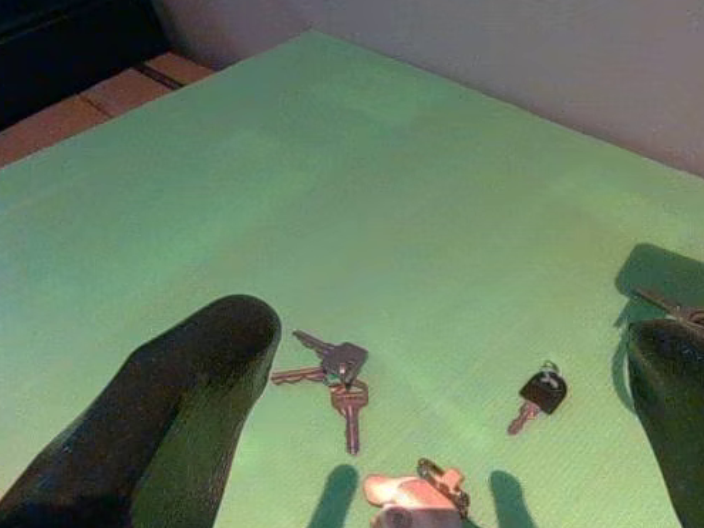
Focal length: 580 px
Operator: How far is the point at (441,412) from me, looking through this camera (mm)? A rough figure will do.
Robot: 291 mm.
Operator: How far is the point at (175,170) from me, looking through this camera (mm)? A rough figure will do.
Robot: 488 mm.
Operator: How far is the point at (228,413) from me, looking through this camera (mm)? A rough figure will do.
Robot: 85 mm.
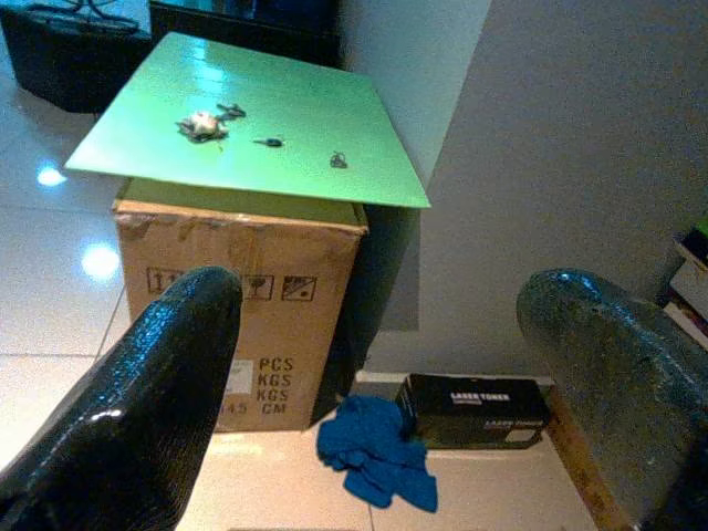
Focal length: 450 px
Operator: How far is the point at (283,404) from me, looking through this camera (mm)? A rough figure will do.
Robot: 833 mm.
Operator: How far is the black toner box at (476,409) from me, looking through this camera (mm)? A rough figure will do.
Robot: 912 mm.
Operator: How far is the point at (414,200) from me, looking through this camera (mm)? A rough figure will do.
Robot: 625 mm.
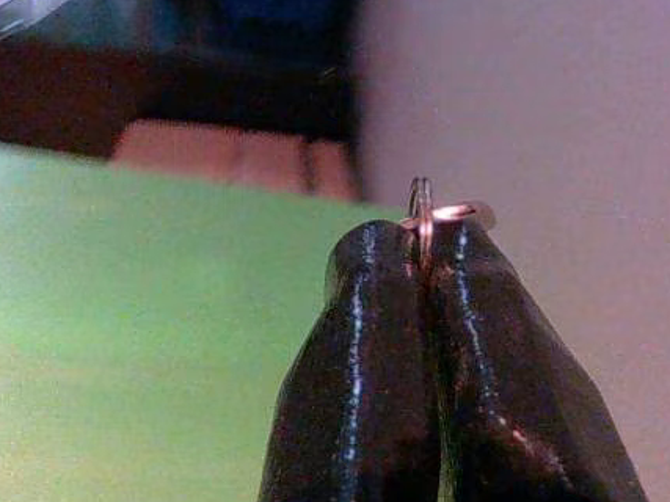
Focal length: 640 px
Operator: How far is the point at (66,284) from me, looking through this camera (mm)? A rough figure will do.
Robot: 450 mm.
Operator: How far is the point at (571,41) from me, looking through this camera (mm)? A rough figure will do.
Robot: 343 mm.
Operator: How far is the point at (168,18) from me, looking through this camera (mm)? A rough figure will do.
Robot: 985 mm.
